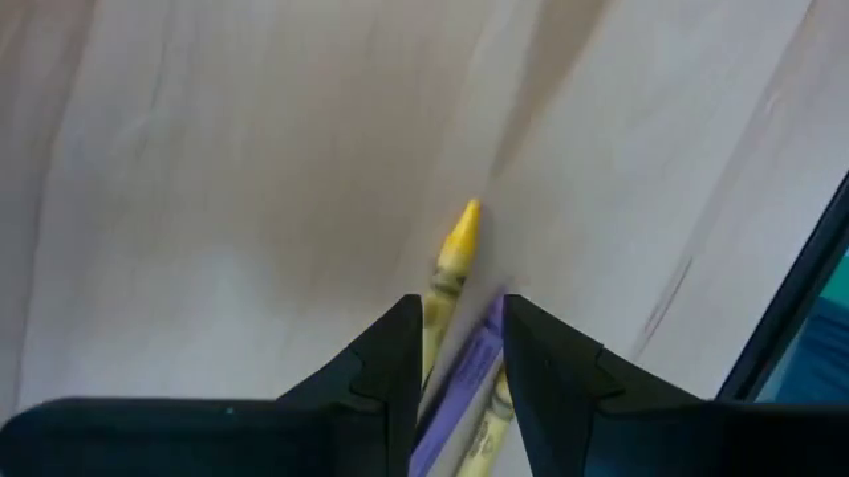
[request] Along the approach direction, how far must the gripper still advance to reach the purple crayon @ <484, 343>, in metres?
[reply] 0.007 metres.
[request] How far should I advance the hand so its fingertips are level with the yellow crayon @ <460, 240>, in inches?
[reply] 0.2 inches.
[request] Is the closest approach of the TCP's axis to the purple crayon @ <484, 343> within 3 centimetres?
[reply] Yes.
